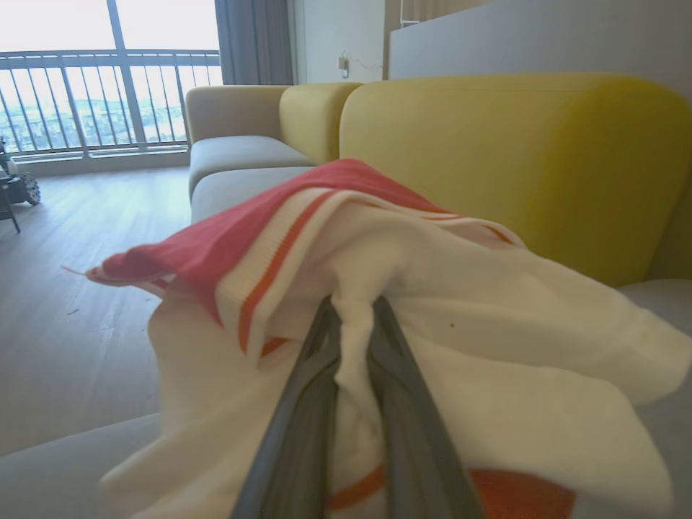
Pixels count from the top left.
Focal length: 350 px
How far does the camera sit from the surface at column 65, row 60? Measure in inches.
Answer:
Approx. 117.9 in.
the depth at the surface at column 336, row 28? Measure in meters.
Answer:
Approx. 2.210 m.
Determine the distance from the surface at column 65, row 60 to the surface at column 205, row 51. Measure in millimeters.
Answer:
Approx. 1159 mm.
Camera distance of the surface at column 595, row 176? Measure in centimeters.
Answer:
Approx. 58.3 cm.
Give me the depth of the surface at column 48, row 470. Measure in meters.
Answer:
Approx. 0.280 m.
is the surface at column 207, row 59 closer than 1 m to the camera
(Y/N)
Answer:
N.
